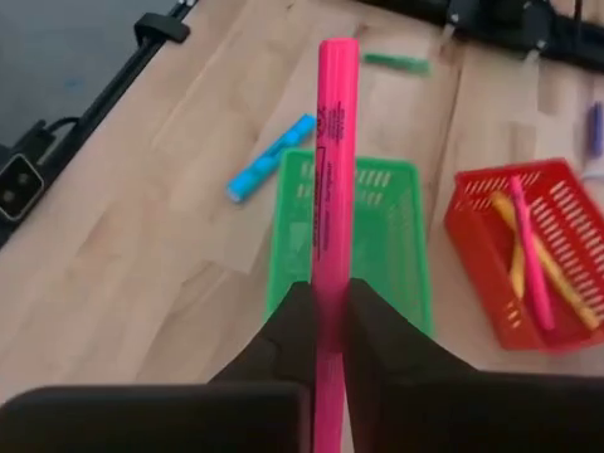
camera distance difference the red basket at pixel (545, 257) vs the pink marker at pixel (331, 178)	268 mm
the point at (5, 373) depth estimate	277 mm
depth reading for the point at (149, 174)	371 mm
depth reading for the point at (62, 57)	1554 mm
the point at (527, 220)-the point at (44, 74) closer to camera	the point at (527, 220)
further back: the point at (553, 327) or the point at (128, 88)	the point at (128, 88)
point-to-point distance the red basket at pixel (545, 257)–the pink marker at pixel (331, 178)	340 mm
